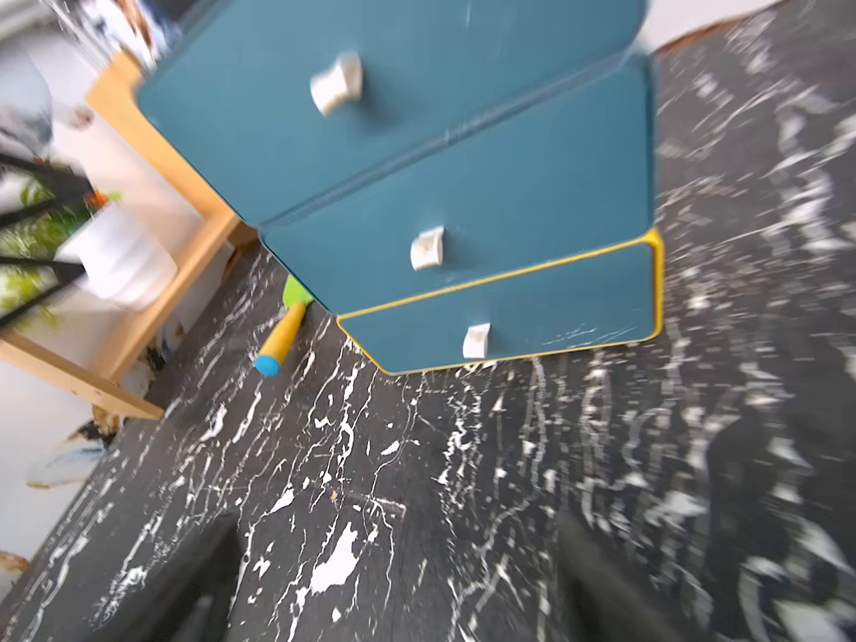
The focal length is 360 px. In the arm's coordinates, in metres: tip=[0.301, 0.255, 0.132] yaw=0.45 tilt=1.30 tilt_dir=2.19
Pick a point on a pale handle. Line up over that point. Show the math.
Pale handle: at (336, 85)
Where the gripper would land: (527, 612)
Gap right in the image ≈ 0.015 m, after correcting for the viewing angle (in raw pixels, the point is left of the landing spot)
Gap up in the image ≈ 0.112 m
Image right, in the arm's axes = (cos(yaw), sin(yaw)) = (cos(0.45), sin(0.45)) = (0.900, 0.435)
Image up, in the arm's axes = (-sin(yaw), cos(yaw)) = (-0.435, 0.900)
Move = gap right · image right + gap up · image up = 0.015 · (0.900, 0.435) + 0.112 · (-0.435, 0.900) = (-0.035, 0.107) m
New position = tip + move = (0.301, 0.255) + (-0.035, 0.107) = (0.266, 0.362) m
Length of the move = √((-0.035)² + 0.107²) = 0.113 m
Lined up to begin with (within 0.02 m)? 0.113 ≥ 0.02, so no
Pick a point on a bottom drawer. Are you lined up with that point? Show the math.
Bottom drawer: at (582, 302)
Where the gripper would land: (527, 612)
Gap right in the image ≈ 0.073 m
Gap up in the image ≈ 0.117 m
Image right, in the arm's axes = (cos(yaw), sin(yaw)) = (cos(0.45), sin(0.45)) = (0.900, 0.435)
Image up, in the arm's axes = (-sin(yaw), cos(yaw)) = (-0.435, 0.900)
Move = gap right · image right + gap up · image up = 0.073 · (0.900, 0.435) + 0.117 · (-0.435, 0.900) = (0.015, 0.137) m
New position = tip + move = (0.301, 0.255) + (0.015, 0.137) = (0.316, 0.392) m
Length of the move = √(0.015² + 0.137²) = 0.138 m
Lined up (within 0.02 m)? 0.138 ≥ 0.02, so no
